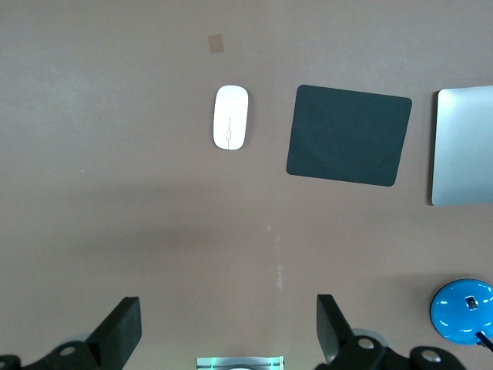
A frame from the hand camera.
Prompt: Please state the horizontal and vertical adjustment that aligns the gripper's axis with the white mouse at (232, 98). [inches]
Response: left: 0.8 inches, up: 7.4 inches

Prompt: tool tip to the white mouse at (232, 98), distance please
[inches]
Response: 16.7 inches

